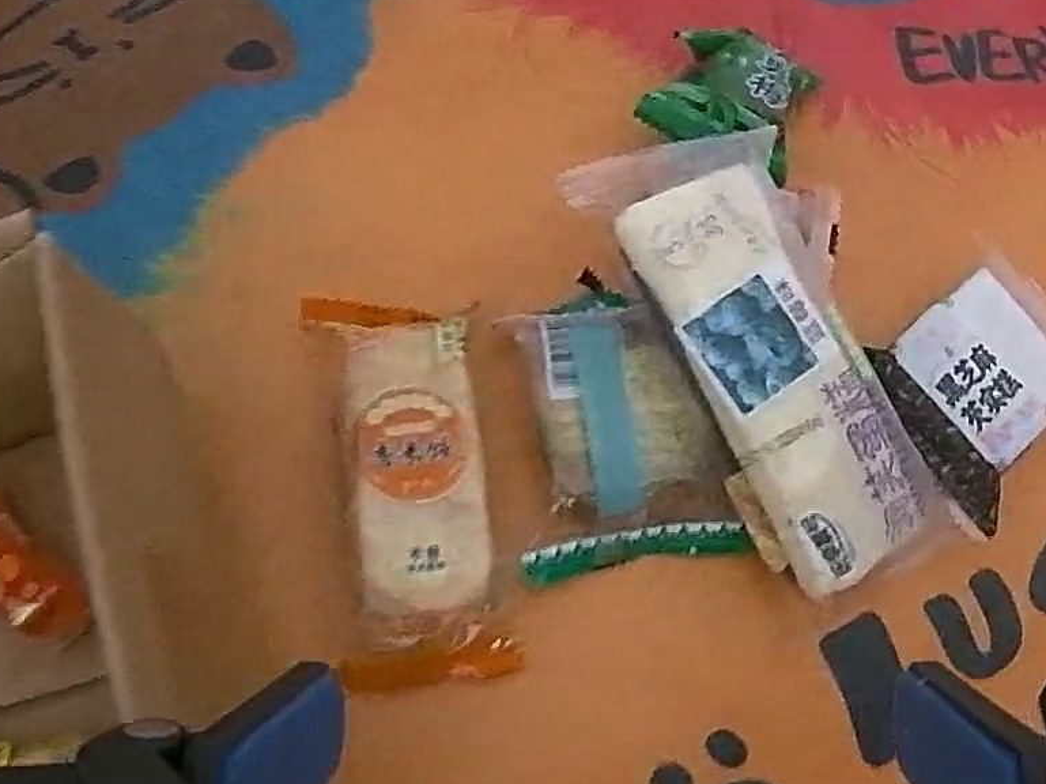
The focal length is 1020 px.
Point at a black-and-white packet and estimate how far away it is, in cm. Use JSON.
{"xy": [989, 391], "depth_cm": 28.1}
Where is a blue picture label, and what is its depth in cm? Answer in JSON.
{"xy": [758, 357], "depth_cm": 25.8}
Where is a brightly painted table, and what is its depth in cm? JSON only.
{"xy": [499, 98], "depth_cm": 32.3}
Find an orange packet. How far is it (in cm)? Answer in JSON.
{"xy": [3, 568], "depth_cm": 21.8}
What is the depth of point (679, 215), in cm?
25.6
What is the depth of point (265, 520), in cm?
26.7
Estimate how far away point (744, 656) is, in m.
0.28
